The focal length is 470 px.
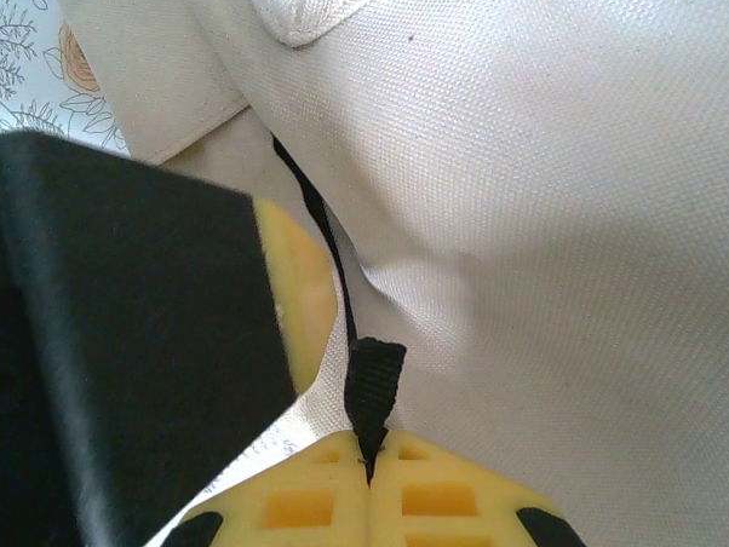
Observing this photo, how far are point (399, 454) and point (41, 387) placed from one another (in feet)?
0.18

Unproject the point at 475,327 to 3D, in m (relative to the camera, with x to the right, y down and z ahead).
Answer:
(0.033, 0.016, 0.142)

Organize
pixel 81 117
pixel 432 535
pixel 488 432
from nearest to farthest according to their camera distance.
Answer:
pixel 432 535 → pixel 488 432 → pixel 81 117

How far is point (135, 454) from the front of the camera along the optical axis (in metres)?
0.06

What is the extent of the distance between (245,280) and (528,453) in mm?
107

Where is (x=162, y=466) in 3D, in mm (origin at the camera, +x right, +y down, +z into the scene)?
(-28, 27, 64)

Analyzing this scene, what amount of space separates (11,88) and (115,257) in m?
0.22

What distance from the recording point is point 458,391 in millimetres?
148

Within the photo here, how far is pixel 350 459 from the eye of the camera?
78mm

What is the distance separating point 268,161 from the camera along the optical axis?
16.7 centimetres

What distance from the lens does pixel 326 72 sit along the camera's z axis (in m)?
0.14

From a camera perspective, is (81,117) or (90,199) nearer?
(90,199)

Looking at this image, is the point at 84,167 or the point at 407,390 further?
the point at 407,390

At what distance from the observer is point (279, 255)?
81mm

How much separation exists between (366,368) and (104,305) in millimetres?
42

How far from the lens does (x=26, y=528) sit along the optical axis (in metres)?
0.06

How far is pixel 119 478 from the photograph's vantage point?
0.06m

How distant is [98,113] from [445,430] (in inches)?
7.51

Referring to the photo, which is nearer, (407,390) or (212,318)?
(212,318)

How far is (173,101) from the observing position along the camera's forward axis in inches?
6.83

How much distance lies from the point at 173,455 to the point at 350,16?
12.1 cm

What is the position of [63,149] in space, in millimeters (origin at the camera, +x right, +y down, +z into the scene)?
(-39, -16, 61)

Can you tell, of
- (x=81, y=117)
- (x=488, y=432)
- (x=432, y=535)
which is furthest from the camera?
(x=81, y=117)
